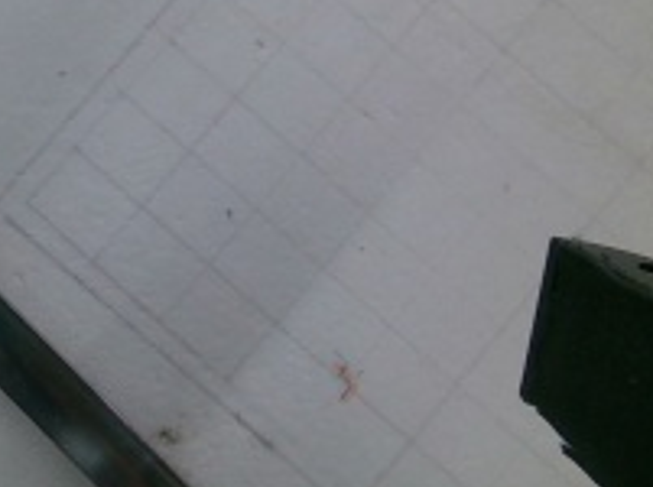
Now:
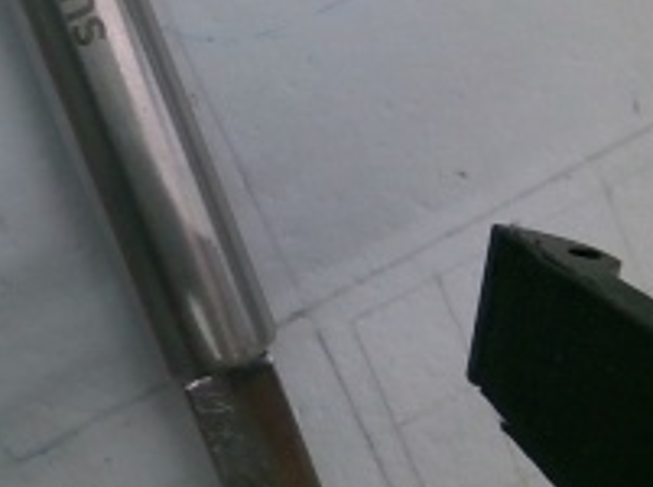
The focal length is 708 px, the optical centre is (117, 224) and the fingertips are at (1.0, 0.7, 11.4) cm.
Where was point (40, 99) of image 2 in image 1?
out of view
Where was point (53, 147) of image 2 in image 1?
out of view
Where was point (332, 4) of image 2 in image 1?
out of view
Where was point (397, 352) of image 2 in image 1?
[69, 209]
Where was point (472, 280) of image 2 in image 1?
[102, 139]
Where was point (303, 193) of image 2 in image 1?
out of view
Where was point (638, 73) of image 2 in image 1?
out of view
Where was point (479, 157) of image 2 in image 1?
[69, 58]
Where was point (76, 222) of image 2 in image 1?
out of view
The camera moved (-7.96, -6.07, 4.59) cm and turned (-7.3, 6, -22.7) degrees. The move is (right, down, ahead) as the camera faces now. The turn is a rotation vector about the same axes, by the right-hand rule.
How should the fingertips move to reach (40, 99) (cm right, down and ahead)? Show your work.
In image 1: out of view, so can't triangulate
Depth ≈ 12.8 cm
Right of the camera = (x − centre x) × depth ÷ focal length = (40 − 117) × 12.8 ÷ 708 = -1.4 cm
Down from the camera = (y − centre y) × depth ÷ focal length = (99 − 224) × 12.8 ÷ 708 = -2.3 cm
Offset = (right, down, depth) − fingertips = (-1.4, -2.3, 12.8) − (1.0, 0.7, 11.4) = (-2.4, -3.0, 1.4) cm
Would the fingertips close on that exact spot? no
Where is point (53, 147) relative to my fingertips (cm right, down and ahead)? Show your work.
In image 1: out of view, so can't triangulate
Depth ≈ 12.9 cm
Right of the camera = (x − centre x) × depth ÷ focal length = (53 − 117) × 12.9 ÷ 708 = -1.2 cm
Down from the camera = (y − centre y) × depth ÷ focal length = (147 − 224) × 12.9 ÷ 708 = -1.4 cm
Offset = (right, down, depth) − fingertips = (-1.2, -1.4, 12.9) − (1.0, 0.7, 11.4) = (-2.2, -2.1, 1.5) cm
Would the fingertips close on that exact spot? no
